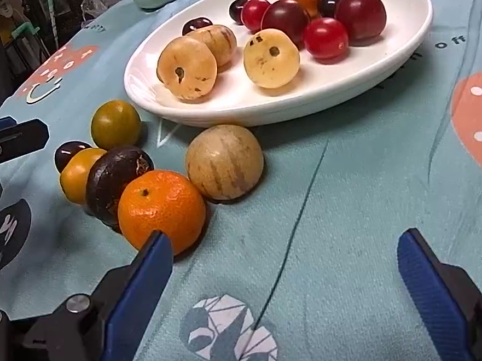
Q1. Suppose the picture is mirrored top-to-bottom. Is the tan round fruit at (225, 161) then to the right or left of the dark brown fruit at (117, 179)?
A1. right

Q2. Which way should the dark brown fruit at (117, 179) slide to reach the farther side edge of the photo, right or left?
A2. right

